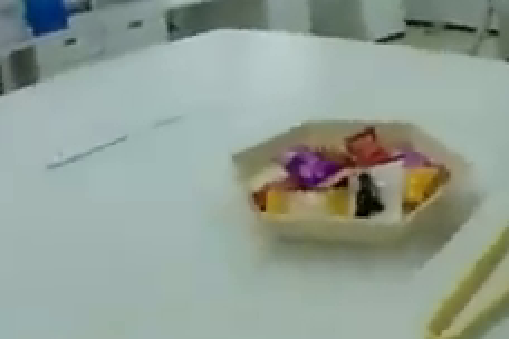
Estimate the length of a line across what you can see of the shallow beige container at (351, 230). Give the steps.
True span ≈ 20.6 cm
Opposite edges: (239, 182), (465, 182)
Apparent span = 465 - 239 = 226 px
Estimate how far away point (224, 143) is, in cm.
55.0
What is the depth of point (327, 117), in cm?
61.1
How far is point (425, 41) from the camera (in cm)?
447.5
